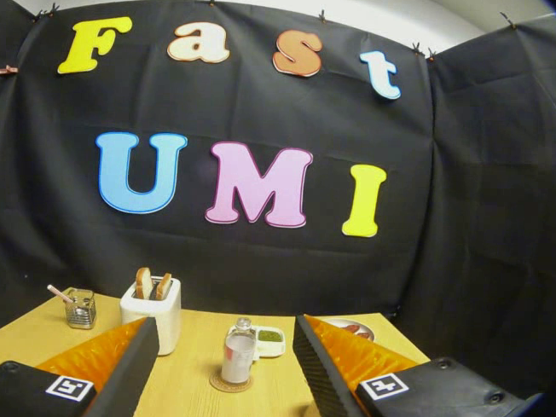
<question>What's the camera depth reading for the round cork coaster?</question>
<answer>18.0 inches</answer>
